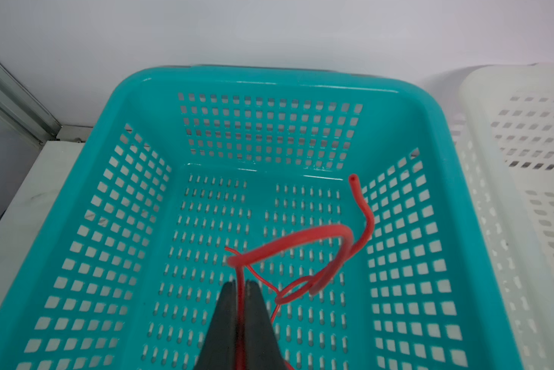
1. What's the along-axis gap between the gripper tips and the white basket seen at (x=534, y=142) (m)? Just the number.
0.145
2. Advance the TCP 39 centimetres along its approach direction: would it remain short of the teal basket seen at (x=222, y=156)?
No.
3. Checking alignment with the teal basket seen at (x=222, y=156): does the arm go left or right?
left
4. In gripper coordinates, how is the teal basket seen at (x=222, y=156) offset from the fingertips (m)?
left: 0.019; down: 0.043; forward: 0.188
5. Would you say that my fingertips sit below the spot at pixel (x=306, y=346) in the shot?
No.
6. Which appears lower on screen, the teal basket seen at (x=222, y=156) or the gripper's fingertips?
The gripper's fingertips.
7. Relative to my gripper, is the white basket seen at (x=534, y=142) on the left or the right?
right
